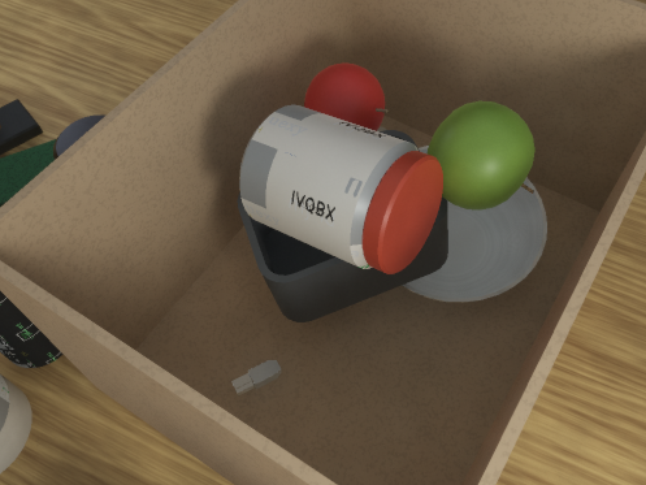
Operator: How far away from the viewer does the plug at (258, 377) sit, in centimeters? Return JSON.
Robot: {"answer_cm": 51.7}
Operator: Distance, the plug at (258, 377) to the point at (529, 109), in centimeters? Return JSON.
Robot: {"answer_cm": 33.8}
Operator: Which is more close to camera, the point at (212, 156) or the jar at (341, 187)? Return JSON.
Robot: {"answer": "jar at (341, 187)"}
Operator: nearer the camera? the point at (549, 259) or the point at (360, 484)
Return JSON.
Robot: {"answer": "point at (360, 484)"}
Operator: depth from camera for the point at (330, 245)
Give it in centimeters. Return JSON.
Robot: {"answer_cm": 40.1}
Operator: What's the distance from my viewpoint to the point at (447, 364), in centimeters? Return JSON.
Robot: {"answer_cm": 52.7}
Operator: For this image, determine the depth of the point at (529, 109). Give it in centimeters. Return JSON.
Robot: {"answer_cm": 56.3}
